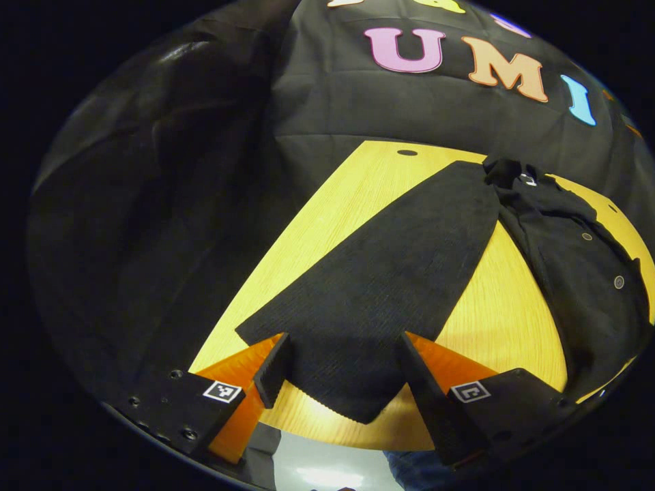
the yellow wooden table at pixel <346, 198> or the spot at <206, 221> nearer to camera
Should be the yellow wooden table at pixel <346, 198>.
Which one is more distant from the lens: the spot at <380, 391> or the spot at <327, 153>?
The more distant is the spot at <327, 153>.
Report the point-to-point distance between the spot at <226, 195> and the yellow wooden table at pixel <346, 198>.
Roughly 16 inches.
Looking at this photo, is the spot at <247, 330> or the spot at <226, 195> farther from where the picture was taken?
The spot at <226, 195> lies farther out.
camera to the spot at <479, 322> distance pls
Around 5 inches.
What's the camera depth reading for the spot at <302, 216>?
Roughly 10 inches.
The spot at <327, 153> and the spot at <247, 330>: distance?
It comes to 31 inches.
